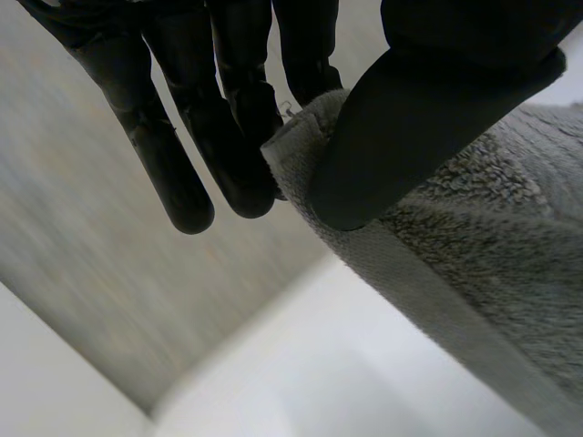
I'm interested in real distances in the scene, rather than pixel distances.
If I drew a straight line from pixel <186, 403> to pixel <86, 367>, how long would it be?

0.165 m.

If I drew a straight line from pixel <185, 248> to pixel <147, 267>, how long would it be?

0.068 m.

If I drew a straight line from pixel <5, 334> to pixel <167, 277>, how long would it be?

0.220 m.

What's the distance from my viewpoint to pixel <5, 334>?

0.460 m.

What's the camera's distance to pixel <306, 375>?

0.431 m.

